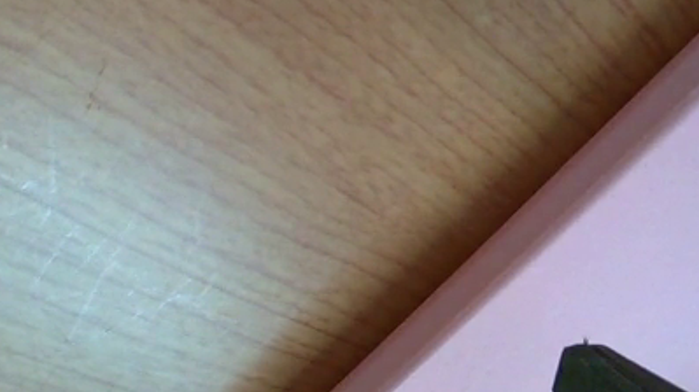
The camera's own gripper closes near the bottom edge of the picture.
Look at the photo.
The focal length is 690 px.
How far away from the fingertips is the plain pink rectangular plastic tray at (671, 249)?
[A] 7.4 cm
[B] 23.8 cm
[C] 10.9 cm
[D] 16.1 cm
[C] 10.9 cm
